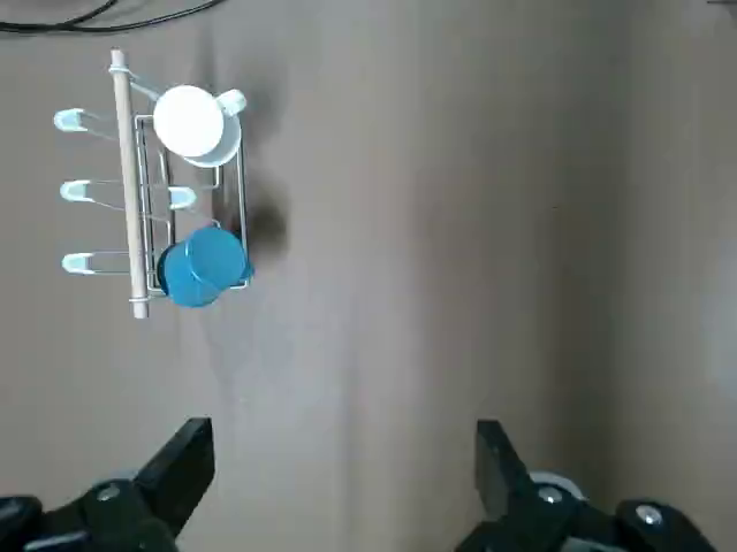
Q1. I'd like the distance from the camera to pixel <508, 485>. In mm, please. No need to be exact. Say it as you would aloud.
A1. one hundred six millimetres

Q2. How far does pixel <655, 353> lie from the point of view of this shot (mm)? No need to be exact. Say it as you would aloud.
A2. six hundred nineteen millimetres

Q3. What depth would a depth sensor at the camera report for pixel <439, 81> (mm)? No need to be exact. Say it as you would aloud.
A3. five hundred seventy-eight millimetres

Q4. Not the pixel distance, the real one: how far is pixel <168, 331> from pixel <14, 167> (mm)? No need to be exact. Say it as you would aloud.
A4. two hundred ninety-four millimetres

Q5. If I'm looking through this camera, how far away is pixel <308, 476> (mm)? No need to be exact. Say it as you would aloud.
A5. six hundred thirty-five millimetres

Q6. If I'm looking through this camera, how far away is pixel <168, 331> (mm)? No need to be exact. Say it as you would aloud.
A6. six hundred twelve millimetres

